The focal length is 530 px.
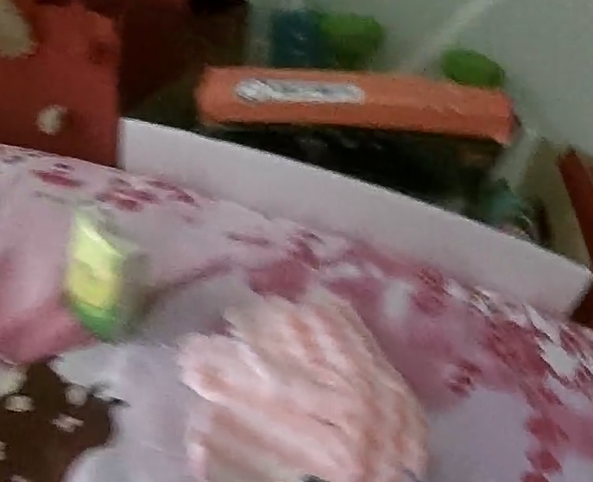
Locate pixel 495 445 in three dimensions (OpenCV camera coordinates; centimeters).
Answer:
(11.8, 11.5, 27.9)

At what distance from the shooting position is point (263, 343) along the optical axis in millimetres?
280

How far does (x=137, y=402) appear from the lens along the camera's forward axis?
254 mm

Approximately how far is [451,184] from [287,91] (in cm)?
17.0

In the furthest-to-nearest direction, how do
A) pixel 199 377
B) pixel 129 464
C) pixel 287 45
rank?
pixel 287 45
pixel 199 377
pixel 129 464

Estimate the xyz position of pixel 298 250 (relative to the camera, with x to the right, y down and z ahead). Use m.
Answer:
(0.001, 0.006, 0.380)

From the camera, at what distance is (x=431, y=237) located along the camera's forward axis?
410mm

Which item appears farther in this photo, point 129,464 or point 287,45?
point 287,45

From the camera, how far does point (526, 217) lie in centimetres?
55.0

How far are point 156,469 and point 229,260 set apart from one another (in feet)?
0.525

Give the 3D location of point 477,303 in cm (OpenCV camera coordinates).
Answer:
(13.6, 4.3, 38.1)

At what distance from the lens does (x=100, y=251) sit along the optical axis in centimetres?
25.9

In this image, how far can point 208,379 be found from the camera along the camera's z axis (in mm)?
259

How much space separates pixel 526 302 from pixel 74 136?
41.9 cm

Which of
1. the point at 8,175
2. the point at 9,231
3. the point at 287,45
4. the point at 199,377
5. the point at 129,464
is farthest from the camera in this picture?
the point at 287,45

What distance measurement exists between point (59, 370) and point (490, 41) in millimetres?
593

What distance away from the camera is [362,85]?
381 millimetres

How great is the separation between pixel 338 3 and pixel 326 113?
31.3cm

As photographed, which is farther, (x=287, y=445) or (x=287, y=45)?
(x=287, y=45)

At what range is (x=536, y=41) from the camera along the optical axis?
0.583m

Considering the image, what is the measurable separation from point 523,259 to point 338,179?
0.523ft

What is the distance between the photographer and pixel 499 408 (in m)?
0.301

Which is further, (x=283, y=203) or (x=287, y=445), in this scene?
(x=283, y=203)
